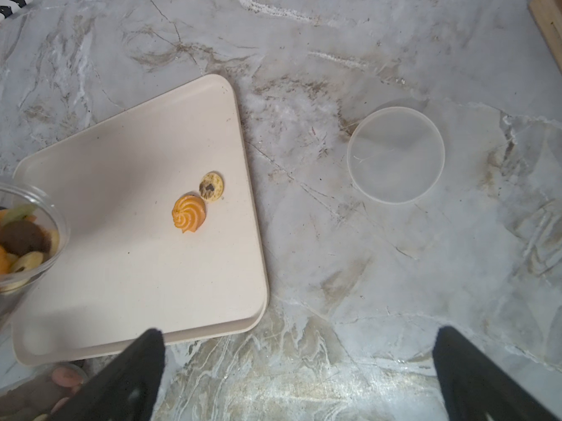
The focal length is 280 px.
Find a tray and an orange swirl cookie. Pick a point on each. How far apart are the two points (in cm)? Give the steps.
Tray: pixel (137, 275), depth ≈ 33.9 cm
Orange swirl cookie: pixel (190, 206), depth ≈ 31.9 cm
Gap across the image ≈ 10.7 cm
Depth gap = 33.9 - 31.9 = 2.0 cm
Total distance = √(gap across the image² + depth gap²) = √(10.7² + 2.0²) = 10.9 cm
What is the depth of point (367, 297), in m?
0.259
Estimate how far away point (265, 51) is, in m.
0.326
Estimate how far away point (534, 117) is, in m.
0.237
